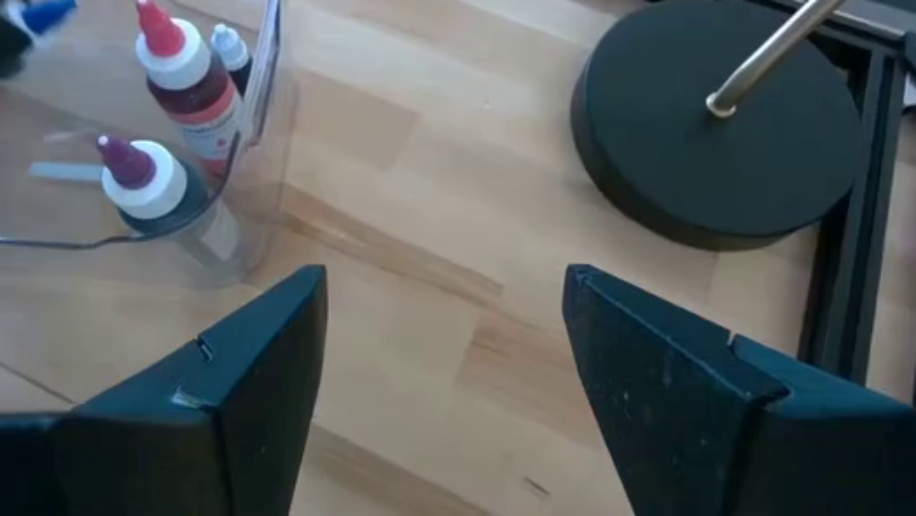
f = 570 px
### How far to go forward till I'm level with the bottle at pixel [191, 86]? Give it in centimeters. Just the number.
10.8

### In which lateral direction, left or right, does the bottle at pixel [191, 86] sit relative to the gripper?
left

